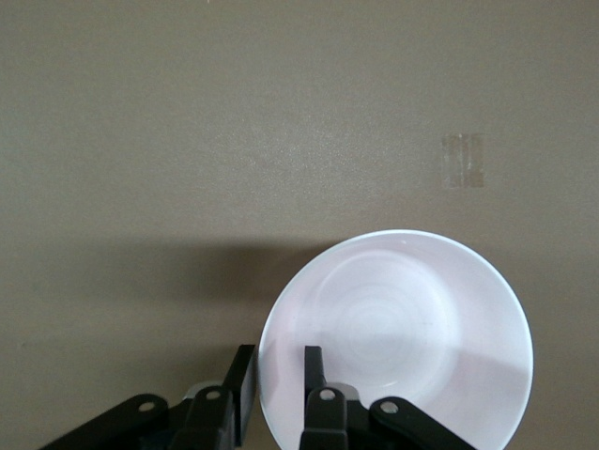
**Question:** Give me the depth of the bowl at (x=403, y=330). In metres, please. Leave out the unit.
**Answer:** 0.190

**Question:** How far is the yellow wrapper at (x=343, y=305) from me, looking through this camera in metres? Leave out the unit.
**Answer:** Yellow wrapper not visible

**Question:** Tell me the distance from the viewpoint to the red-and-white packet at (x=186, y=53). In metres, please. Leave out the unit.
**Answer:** Not in the image

